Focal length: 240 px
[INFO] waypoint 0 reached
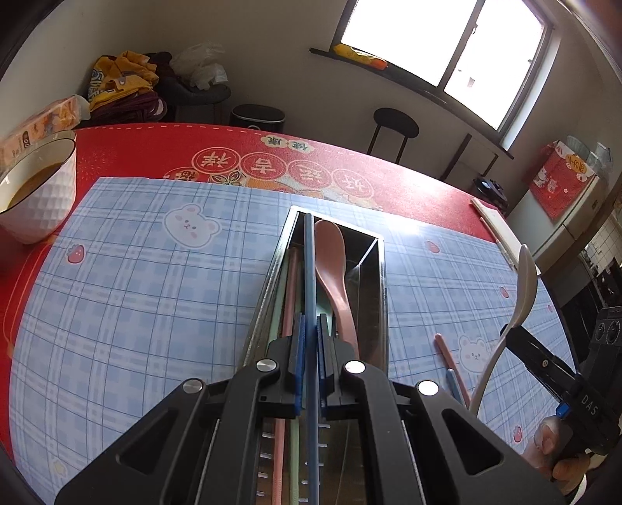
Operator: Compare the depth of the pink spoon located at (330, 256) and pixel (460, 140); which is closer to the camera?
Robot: the pink spoon located at (330, 256)
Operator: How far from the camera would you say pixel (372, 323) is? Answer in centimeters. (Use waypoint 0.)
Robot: 17.8 centimeters
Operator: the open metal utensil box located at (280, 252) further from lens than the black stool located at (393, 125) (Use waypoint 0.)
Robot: no
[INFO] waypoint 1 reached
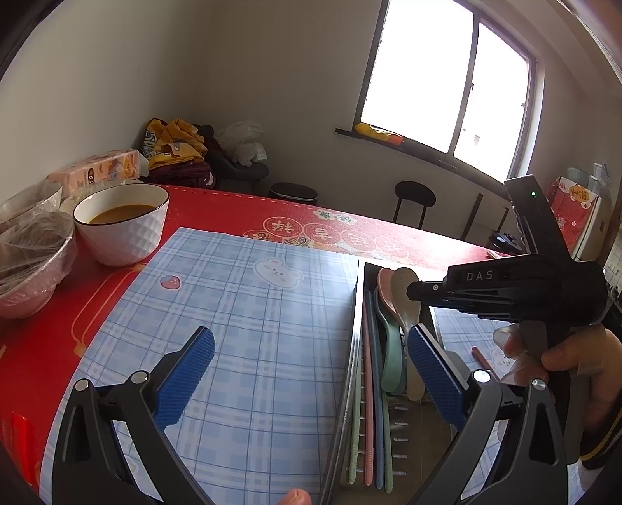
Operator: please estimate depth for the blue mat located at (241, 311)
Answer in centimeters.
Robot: 24.0 centimeters
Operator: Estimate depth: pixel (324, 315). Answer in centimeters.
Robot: 26.1 centimeters
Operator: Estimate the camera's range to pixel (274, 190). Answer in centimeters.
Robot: 104.9 centimeters
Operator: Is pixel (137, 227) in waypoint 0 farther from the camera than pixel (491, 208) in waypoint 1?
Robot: no
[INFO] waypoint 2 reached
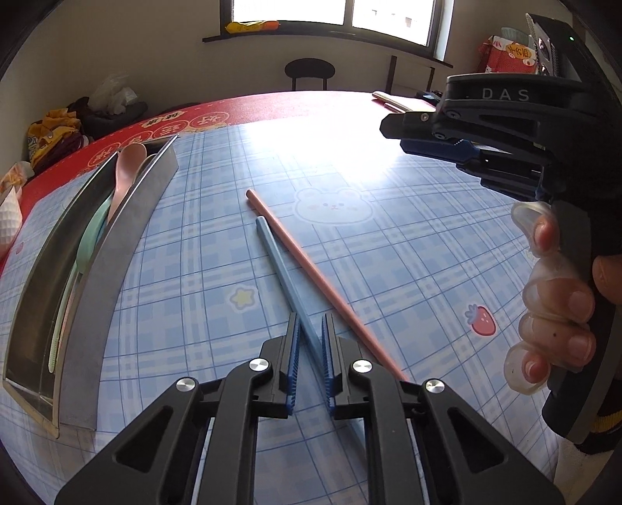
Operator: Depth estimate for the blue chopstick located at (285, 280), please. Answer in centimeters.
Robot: 14.5 centimeters
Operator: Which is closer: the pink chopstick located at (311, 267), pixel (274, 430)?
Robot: pixel (274, 430)
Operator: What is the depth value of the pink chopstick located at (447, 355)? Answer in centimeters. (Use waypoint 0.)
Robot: 20.4 centimeters
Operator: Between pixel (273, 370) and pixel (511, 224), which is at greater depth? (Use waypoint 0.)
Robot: pixel (511, 224)
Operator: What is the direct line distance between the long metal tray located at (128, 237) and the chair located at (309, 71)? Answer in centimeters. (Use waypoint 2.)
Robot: 117.5 centimeters
